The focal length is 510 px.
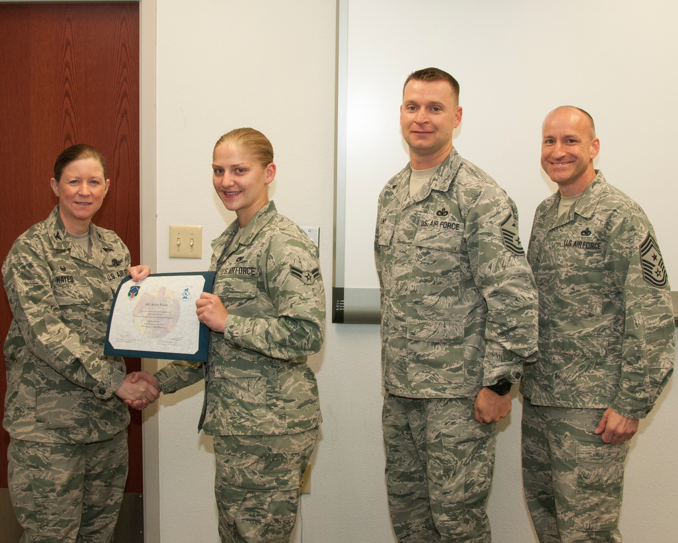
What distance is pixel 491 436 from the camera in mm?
1479

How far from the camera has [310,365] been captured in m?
2.12

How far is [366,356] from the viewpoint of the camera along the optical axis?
2.12 metres

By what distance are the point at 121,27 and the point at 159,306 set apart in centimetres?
141

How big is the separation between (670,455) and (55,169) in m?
2.57

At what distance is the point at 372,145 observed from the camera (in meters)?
2.07

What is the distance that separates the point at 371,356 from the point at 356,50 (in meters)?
1.25

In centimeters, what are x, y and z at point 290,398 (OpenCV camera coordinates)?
(-13, 34, 134)

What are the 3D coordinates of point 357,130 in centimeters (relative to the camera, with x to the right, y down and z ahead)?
(7, -57, 206)

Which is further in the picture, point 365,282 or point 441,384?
point 365,282

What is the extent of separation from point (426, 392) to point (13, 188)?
6.58ft

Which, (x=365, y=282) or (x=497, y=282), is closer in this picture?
(x=497, y=282)

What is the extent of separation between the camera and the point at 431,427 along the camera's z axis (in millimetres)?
1470

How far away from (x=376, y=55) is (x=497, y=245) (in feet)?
3.51

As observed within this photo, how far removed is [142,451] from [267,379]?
125 cm

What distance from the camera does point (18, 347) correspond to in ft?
5.48

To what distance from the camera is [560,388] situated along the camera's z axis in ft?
5.07

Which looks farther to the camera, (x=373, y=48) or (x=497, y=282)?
(x=373, y=48)

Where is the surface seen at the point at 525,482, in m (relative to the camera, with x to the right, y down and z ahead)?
(0.63, 0.71, 1.72)

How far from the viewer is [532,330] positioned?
1.36m

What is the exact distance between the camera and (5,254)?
89.6 inches
